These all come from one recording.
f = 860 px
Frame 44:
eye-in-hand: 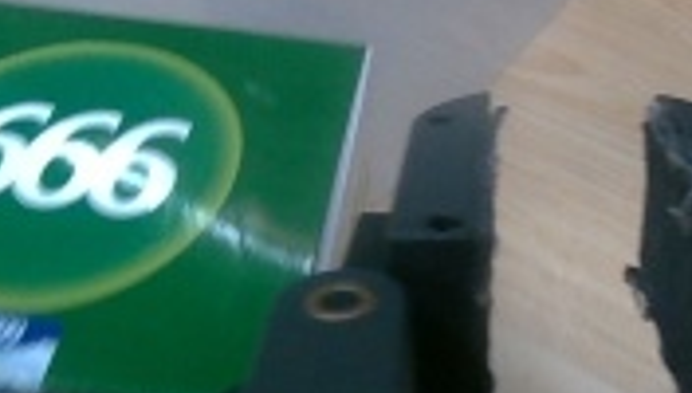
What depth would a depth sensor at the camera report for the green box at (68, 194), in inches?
5.5 inches
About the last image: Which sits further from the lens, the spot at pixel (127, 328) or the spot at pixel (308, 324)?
The spot at pixel (127, 328)
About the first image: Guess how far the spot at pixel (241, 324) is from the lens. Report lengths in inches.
4.9 inches
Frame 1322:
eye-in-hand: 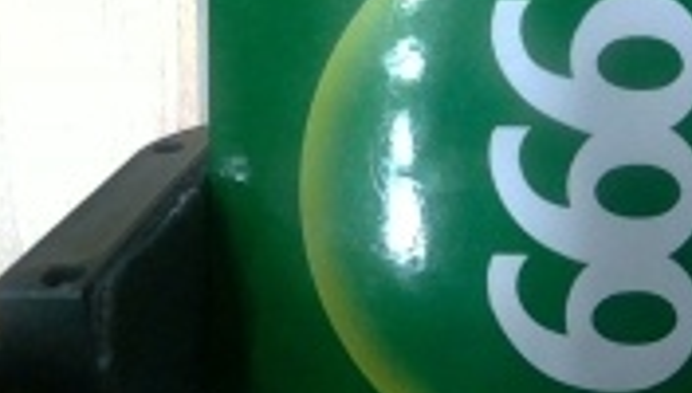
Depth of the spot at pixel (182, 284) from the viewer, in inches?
3.3 inches
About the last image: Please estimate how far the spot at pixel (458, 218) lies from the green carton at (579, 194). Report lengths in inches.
0.4 inches
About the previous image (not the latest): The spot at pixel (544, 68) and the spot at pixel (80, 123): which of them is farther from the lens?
The spot at pixel (544, 68)
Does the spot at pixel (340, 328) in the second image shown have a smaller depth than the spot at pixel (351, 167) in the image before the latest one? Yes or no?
Yes
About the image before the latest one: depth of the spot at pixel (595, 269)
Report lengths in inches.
8.5 inches
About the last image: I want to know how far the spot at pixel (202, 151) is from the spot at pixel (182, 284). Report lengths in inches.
0.6 inches
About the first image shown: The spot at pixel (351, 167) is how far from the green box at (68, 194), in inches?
1.7 inches
